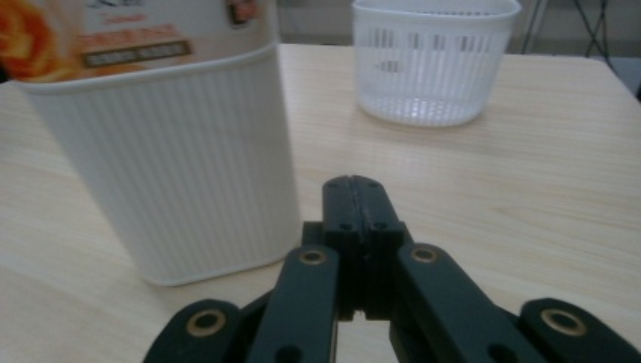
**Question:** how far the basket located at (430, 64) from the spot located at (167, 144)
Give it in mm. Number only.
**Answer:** 217

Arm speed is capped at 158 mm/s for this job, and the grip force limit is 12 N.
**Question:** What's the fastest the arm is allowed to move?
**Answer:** 158 mm/s

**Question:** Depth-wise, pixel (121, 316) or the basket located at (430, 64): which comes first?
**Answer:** pixel (121, 316)

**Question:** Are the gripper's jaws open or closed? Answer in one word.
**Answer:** Closed

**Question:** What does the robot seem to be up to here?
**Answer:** The gripper seems to be positioned near containers on a table, perhaps about to handle one of them.

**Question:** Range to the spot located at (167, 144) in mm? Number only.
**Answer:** 134

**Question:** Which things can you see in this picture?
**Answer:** A ribbed white container with an orange printed label, a white slotted plastic basket, a black gripper, a light wood-look table and some dark cables in the background.

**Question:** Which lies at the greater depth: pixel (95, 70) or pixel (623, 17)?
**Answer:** pixel (623, 17)

